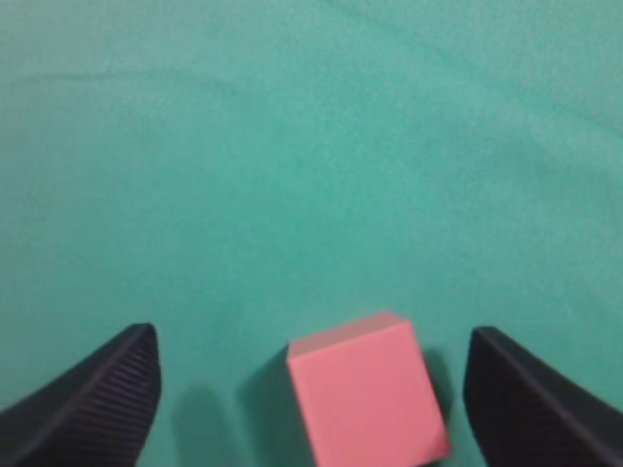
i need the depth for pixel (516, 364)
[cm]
9.4 cm, roughly.
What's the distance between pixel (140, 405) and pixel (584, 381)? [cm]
Somewhere around 13.4 cm.
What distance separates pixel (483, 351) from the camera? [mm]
Roughly 106 mm from the viewpoint.
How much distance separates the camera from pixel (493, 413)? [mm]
Close to 102 mm.
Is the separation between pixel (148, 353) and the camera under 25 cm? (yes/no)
Yes
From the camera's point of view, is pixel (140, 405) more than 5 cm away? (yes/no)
Yes
